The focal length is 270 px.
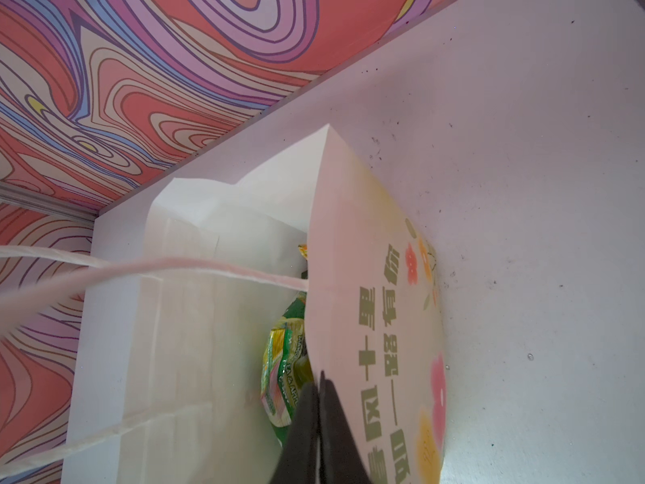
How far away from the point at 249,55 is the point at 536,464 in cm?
63.0

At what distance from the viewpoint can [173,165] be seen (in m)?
0.667

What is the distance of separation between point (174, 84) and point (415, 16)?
435mm

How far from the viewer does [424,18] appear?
1.435 feet

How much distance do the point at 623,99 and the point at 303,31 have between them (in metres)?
0.420

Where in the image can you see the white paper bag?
[374,251]

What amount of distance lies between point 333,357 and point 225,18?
50.7 centimetres

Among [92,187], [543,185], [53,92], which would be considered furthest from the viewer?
[92,187]

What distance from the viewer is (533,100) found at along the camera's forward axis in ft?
1.077

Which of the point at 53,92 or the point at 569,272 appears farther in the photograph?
the point at 53,92

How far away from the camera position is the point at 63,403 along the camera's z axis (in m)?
0.651

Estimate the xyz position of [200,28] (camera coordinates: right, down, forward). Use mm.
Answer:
(-193, -316, 421)

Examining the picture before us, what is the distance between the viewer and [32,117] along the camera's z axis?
1.663 ft

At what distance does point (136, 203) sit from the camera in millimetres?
681

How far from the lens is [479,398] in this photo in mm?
285

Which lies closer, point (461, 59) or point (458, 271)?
point (458, 271)

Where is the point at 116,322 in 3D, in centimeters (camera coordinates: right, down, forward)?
(-46.9, 17.2, 60.0)

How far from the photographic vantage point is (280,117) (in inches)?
20.34
